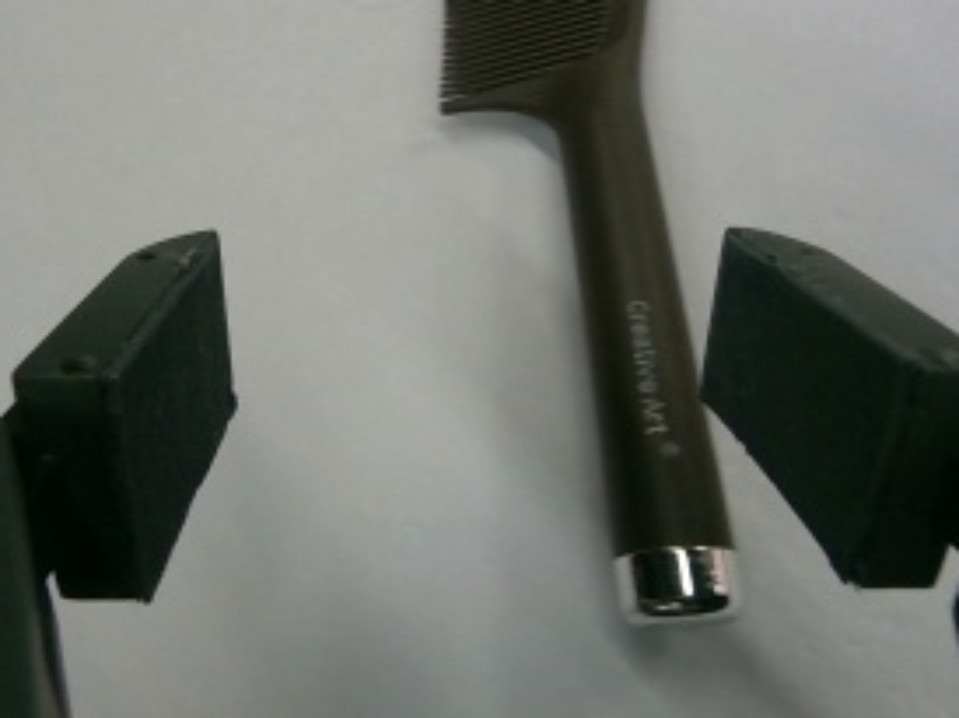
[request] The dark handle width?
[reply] 0.6 inches.
